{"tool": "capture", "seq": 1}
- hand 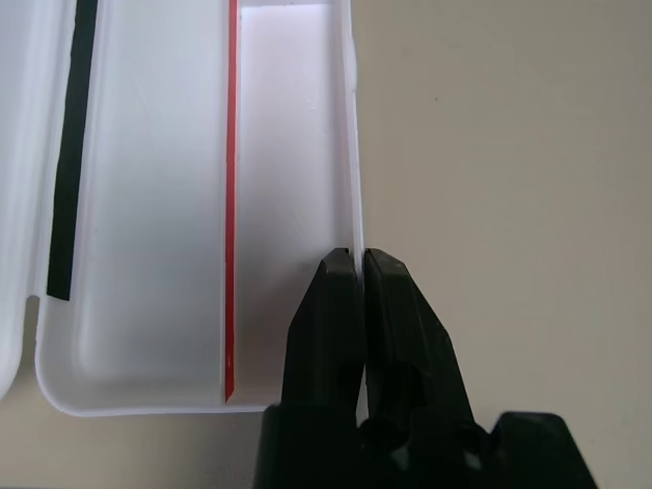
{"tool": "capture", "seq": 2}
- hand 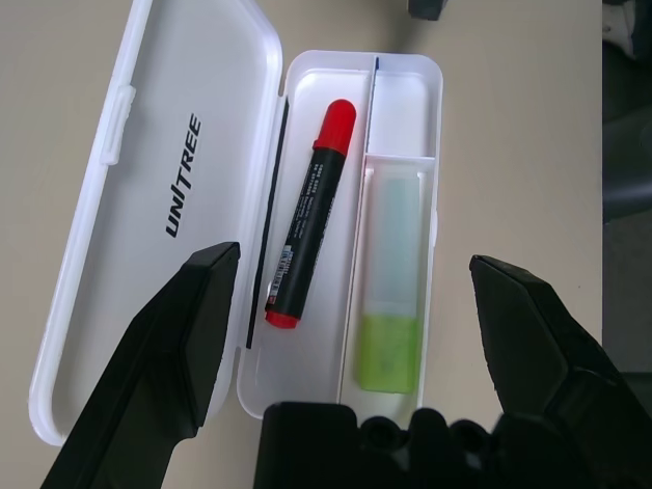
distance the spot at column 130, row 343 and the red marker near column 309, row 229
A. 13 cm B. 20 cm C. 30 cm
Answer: A. 13 cm
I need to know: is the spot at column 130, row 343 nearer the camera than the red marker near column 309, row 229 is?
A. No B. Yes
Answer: B. Yes
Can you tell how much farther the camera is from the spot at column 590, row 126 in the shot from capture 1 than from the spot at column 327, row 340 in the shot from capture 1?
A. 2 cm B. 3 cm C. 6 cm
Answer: C. 6 cm
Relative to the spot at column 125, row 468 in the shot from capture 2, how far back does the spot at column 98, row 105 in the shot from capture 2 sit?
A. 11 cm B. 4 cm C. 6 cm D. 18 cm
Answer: D. 18 cm
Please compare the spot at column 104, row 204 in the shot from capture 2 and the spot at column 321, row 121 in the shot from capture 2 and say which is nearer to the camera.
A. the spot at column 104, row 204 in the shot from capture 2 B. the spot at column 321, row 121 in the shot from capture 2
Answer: A. the spot at column 104, row 204 in the shot from capture 2
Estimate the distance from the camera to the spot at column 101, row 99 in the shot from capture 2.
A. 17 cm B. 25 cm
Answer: B. 25 cm
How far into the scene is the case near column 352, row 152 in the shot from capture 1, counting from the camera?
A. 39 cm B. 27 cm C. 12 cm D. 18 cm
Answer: C. 12 cm
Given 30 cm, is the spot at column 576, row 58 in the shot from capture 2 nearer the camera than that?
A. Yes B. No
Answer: A. Yes
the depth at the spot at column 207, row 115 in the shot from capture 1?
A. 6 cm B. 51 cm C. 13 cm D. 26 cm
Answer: C. 13 cm
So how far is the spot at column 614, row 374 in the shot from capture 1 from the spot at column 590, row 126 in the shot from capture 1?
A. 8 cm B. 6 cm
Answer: A. 8 cm
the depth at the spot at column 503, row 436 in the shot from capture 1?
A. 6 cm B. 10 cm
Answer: A. 6 cm
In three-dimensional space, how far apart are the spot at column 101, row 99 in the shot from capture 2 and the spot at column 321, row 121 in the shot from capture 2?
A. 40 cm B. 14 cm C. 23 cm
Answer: B. 14 cm
